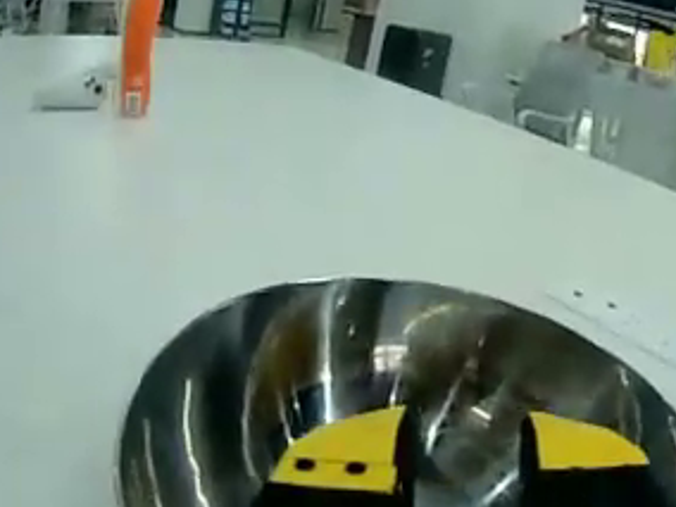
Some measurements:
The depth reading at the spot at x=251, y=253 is 44.7 centimetres.
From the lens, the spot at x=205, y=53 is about 142.5 centimetres away.
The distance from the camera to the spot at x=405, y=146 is 83.9 centimetres.
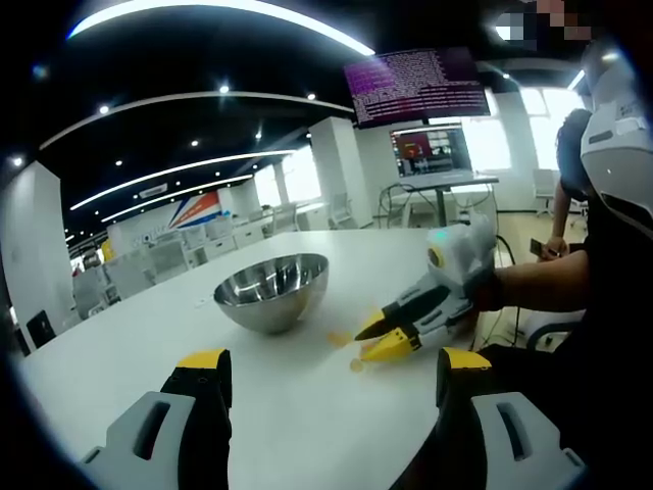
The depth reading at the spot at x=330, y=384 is 22.0 centimetres.
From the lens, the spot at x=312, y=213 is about 320.1 centimetres away.
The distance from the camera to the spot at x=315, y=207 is 332.9 centimetres.
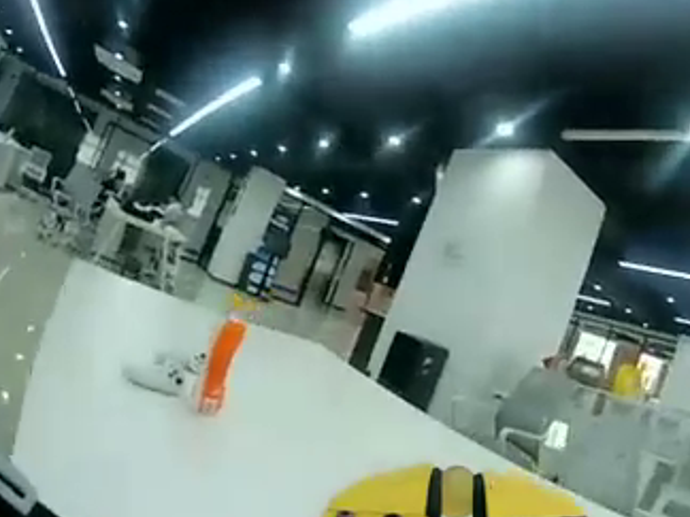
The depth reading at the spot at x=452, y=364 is 306.8 centimetres.
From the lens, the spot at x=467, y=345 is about 303.7 centimetres away.
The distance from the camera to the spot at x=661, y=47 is 188.5 centimetres.
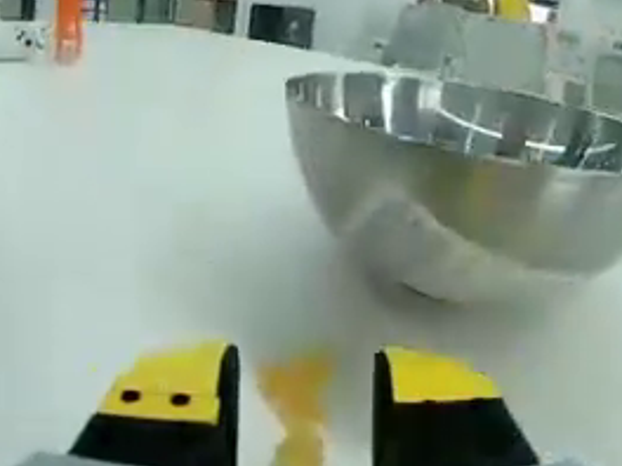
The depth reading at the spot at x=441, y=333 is 22.4 centimetres.
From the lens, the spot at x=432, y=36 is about 235.5 centimetres away.
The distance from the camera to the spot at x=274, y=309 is 22.9 centimetres.
